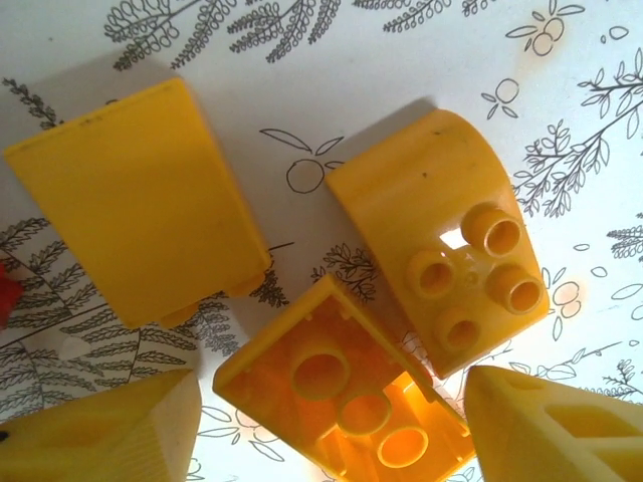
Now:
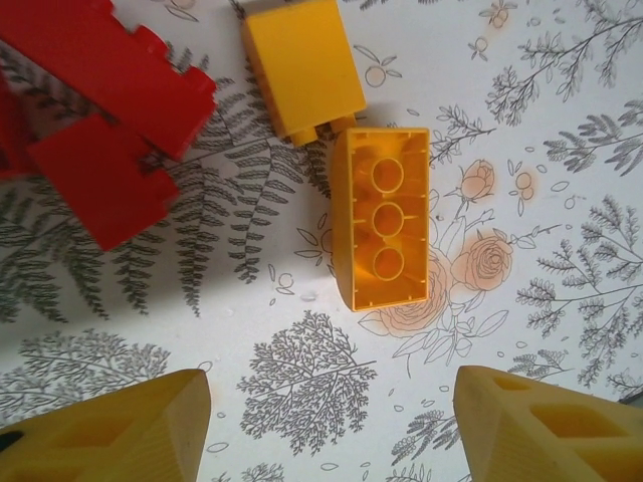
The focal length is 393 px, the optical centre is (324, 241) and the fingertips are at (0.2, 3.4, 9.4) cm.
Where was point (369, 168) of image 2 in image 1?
[286, 378]
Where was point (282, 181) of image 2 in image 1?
[163, 351]
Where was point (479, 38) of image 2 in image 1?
[505, 80]
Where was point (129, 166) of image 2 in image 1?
out of view
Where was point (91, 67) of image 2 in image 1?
out of view
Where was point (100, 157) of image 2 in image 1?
out of view
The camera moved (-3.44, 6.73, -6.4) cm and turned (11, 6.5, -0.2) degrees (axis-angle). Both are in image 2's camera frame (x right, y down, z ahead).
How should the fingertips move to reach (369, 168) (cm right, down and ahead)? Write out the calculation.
In image 1: (286, 378)
Lens distortion: small
Corrected for the turn = (286, 378) rotated by (-11, -6.5, 0.2) degrees = (234, 473)
Parallax in y = 473 − 168 = 305 px
Pixels from centre = 473 − 241 = 232 px
Depth = (focal length × move down − pixels from centre × move ahead) / parallax = (393 × 6.73 − 232 × (-6.4)) / 305 = (2644.89 − (-1484.8)) / 305 = 4129.69 / 305 = 13.5 cm
Right of the camera = (x − centre x) × depth / focal length = (369 − 324) × 13.5 / 393 = 1.5 cm
Down from the camera = (y − centre y) × depth / focal length = (168 − 241) × 13.5 / 393 = -2.5 cm
From the fingertips = (right, down, depth) − fingertips = (1.5, -2.5, 13.5) − (0.2, 3.4, 9.4) = (1.3, -5.9, 4.1) cm
Would the fingertips close on that exact spot? no
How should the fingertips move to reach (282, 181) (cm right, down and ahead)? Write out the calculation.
In image 1: (163, 351)
Lens distortion: small
Corrected for the turn = (163, 351) rotated by (-11, -6.5, 0.2) degrees = (92, 447)
Parallax in y = 447 − 181 = 266 px
Pixels from centre = 447 − 241 = 206 px
Depth = (focal length × move down − pixels from centre × move ahead) / parallax = (393 × 6.73 − 206 × (-6.4)) / 266 = (2644.89 − (-1318.4)) / 266 = 3963.29 / 266 = 14.9 cm
Right of the camera = (x − centre x) × depth / focal length = (282 − 324) × 14.9 / 393 = -1.6 cm
Down from the camera = (y − centre y) × depth / focal length = (181 − 241) × 14.9 / 393 = -2.3 cm
From the fingertips = (right, down, depth) − fingertips = (-1.6, -2.3, 14.9) − (0.2, 3.4, 9.4) = (-1.8, -5.7, 5.5) cm
Would the fingertips close on that exact spot? no
